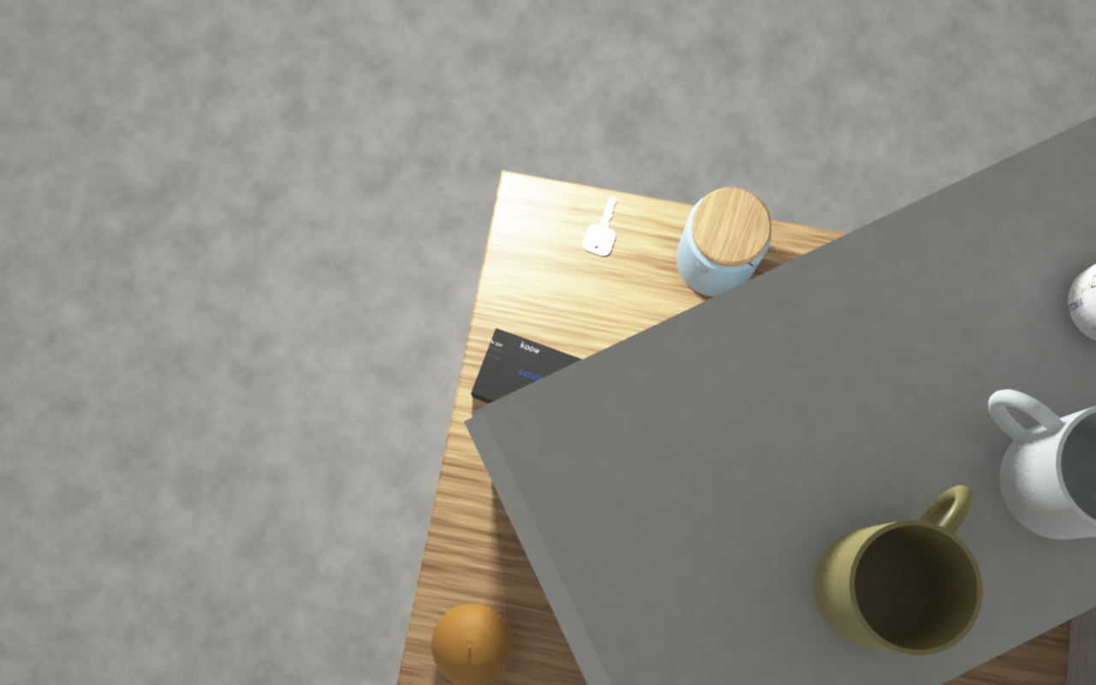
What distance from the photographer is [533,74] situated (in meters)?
2.247

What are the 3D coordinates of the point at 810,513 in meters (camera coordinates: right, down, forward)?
(0.169, 0.110, 0.873)

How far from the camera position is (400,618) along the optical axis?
82.23 inches

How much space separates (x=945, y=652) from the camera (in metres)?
0.857

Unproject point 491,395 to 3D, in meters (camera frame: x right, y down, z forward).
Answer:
(-0.054, 0.050, 1.278)

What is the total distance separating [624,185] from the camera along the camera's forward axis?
7.258 ft

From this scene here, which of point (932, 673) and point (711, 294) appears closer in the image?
point (932, 673)

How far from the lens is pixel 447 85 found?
7.363 ft

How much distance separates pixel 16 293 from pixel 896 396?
169.4cm

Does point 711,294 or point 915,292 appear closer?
point 915,292

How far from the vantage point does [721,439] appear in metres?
0.881

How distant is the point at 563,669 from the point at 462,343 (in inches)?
38.08

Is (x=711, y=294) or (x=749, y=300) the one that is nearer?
(x=749, y=300)

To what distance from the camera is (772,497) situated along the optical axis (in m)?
0.875

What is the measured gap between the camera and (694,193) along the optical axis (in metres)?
2.210

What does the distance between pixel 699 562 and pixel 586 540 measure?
7.4cm

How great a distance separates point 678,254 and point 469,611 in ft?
1.279

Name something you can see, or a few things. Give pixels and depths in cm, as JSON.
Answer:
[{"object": "jar", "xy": [723, 241], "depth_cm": 119.9}, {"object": "mug", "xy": [903, 581], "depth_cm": 86.1}]
